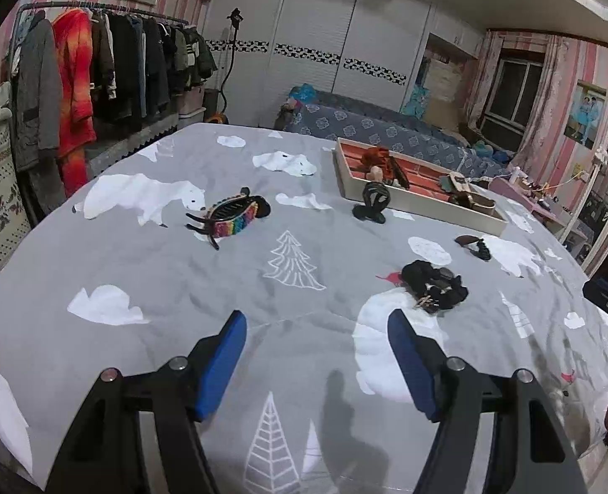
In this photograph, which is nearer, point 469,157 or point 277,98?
point 469,157

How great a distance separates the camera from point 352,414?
0.439ft

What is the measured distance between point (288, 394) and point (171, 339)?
86 millimetres

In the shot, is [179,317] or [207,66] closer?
[179,317]

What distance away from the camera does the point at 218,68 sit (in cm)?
272.3

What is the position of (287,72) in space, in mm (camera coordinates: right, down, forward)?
(-242, -2307, 2852)

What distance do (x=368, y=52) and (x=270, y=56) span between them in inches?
51.07

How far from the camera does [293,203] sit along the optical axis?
1.053ft

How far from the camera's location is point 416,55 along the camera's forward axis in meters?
2.580

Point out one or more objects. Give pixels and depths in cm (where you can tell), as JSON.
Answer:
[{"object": "black scrunchie", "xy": [434, 289], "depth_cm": 21.4}, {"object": "clothes rack", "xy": [106, 66]}, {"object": "small brown clip", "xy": [476, 245], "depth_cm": 34.1}]

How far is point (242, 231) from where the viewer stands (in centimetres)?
25.9

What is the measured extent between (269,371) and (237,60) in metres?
3.710

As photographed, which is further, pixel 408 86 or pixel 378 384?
pixel 408 86

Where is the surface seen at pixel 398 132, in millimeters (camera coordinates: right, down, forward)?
(614, -755, 1498)

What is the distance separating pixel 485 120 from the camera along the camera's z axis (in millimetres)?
2706

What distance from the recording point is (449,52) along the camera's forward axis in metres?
2.589

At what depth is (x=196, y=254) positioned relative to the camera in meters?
0.218

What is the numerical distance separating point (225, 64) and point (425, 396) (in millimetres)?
3793
